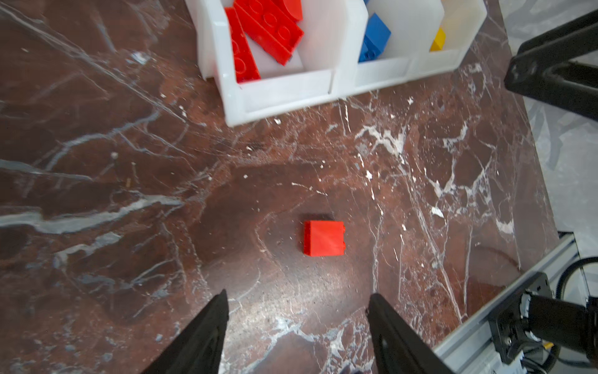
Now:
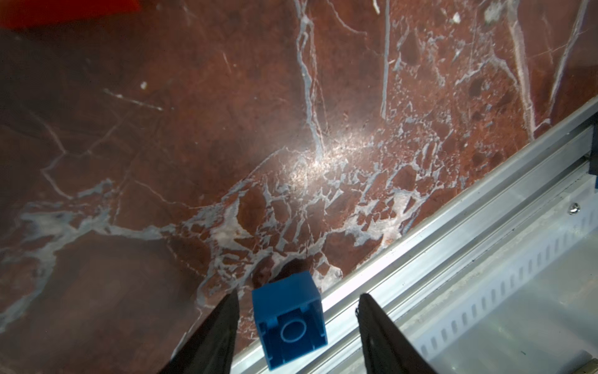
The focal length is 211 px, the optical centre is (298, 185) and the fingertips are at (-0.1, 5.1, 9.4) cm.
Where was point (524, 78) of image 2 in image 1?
[451, 291]
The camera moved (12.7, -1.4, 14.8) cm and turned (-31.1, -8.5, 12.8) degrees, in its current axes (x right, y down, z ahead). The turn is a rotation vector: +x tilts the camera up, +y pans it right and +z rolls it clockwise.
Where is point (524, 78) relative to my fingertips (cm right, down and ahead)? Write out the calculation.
Match in image 1: (451, 291)
Lens distortion: small, but non-square pixels can throw off triangulation
Depth ≈ 13.1 cm
Right of the camera ≈ 14.1 cm
Down from the camera ≈ -6.3 cm
Offset = (right, down, depth) − fingertips = (14.1, -6.3, 13.1) − (-0.1, 5.1, 9.4) = (14.2, -11.4, 3.7) cm
Between the fingers? no
